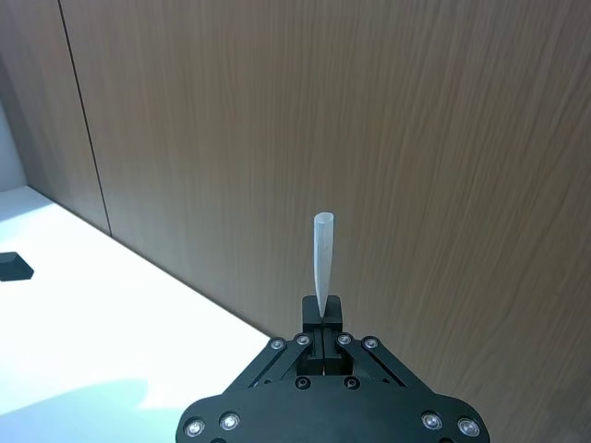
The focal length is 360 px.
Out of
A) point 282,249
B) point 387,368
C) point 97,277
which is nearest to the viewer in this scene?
point 387,368

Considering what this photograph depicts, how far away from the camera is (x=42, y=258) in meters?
0.622

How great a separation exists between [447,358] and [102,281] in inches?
20.22

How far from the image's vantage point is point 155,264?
2.041ft

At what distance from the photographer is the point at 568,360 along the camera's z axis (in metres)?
0.279

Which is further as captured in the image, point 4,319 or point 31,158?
point 31,158

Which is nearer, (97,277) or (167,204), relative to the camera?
(167,204)

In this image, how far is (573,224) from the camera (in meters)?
0.242

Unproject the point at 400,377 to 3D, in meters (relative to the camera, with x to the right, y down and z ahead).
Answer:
(0.037, 0.055, 0.128)

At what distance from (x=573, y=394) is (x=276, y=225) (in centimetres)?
30.6

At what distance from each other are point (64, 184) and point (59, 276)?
0.779ft

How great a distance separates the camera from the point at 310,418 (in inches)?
4.16

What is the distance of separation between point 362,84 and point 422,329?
234mm

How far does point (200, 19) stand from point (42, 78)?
418mm

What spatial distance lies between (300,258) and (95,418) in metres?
0.279

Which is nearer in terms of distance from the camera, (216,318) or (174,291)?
(216,318)

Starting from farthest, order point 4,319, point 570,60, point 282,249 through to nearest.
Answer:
point 4,319
point 282,249
point 570,60

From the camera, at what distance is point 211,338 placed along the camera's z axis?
0.490 meters

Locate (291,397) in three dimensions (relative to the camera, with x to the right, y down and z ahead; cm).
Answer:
(-0.2, 5.5, 11.2)

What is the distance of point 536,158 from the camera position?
0.788ft

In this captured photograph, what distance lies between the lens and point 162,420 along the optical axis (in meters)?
0.388

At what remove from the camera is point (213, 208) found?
470mm

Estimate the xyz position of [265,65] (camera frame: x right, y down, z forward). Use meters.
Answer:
(-0.030, -0.147, 0.338)
